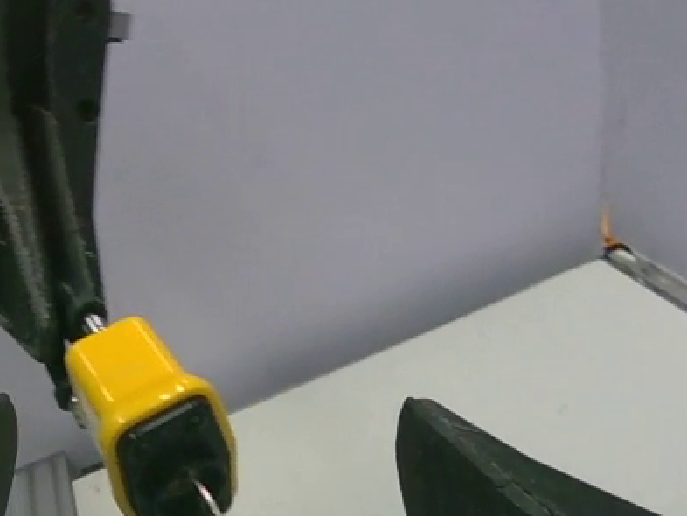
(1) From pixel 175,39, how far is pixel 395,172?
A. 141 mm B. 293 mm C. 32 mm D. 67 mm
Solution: B. 293 mm
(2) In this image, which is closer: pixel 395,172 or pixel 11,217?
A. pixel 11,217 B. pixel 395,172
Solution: A. pixel 11,217
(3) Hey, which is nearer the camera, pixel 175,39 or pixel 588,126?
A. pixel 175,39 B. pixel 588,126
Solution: A. pixel 175,39
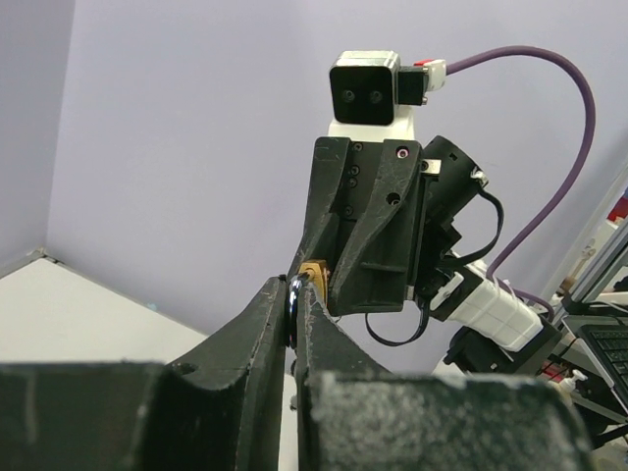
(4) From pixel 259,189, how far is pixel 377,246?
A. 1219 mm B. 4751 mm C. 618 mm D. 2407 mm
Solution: C. 618 mm
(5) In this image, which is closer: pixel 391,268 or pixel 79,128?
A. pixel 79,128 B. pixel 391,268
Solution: B. pixel 391,268
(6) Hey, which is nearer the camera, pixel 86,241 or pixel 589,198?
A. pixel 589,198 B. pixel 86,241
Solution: A. pixel 589,198
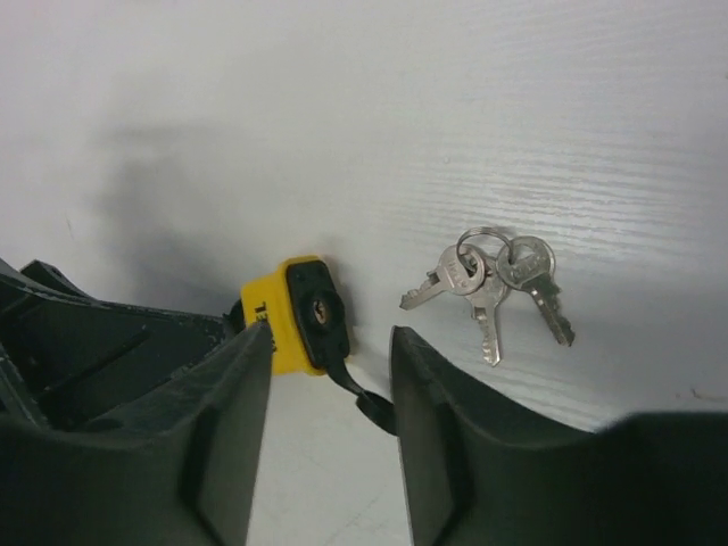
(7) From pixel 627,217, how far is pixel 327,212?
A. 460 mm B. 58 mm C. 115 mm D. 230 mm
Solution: C. 115 mm
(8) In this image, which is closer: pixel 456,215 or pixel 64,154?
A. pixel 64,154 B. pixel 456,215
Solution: B. pixel 456,215
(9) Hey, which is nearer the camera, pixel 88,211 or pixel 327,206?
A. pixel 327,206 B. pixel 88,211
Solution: A. pixel 327,206
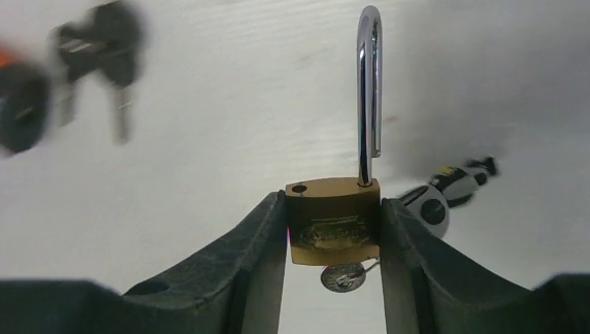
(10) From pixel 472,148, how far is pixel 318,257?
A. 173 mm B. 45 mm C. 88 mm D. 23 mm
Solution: C. 88 mm
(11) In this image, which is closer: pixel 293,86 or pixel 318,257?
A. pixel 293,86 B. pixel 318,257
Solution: B. pixel 318,257
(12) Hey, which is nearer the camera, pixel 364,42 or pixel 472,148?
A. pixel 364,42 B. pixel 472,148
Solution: A. pixel 364,42
